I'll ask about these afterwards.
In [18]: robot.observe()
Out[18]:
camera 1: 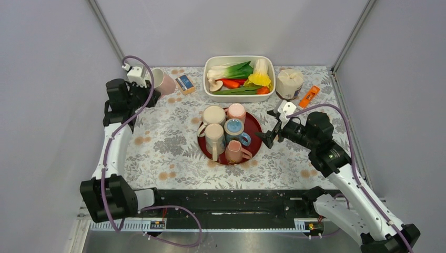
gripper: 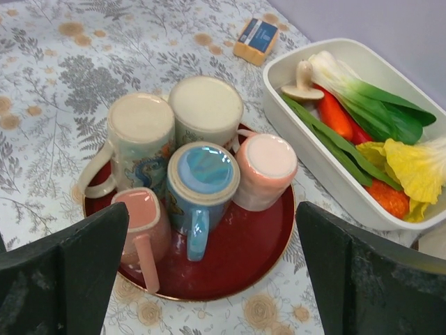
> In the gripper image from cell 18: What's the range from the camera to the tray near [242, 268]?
40.9 cm
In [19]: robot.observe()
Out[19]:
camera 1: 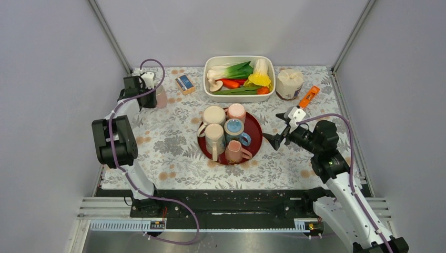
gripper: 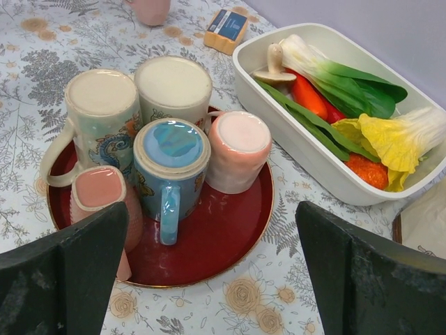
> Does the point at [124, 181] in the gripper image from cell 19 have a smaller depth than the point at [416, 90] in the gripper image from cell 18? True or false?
true
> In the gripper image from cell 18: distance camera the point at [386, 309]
7.3 cm
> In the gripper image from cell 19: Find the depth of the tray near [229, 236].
40.1 cm
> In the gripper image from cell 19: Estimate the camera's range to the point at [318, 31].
61.0 cm
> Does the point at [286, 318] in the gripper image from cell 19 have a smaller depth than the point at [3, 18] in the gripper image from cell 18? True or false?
true
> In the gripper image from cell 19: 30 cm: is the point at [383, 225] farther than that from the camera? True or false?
true
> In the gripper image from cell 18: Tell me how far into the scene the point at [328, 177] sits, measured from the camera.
47.1 cm
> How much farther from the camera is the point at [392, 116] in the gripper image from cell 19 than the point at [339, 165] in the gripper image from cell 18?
12.4 cm
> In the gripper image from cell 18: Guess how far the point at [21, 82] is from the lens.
49.8 cm
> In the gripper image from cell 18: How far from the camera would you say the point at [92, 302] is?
10.4 cm
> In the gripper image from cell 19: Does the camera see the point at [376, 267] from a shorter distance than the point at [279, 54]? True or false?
true
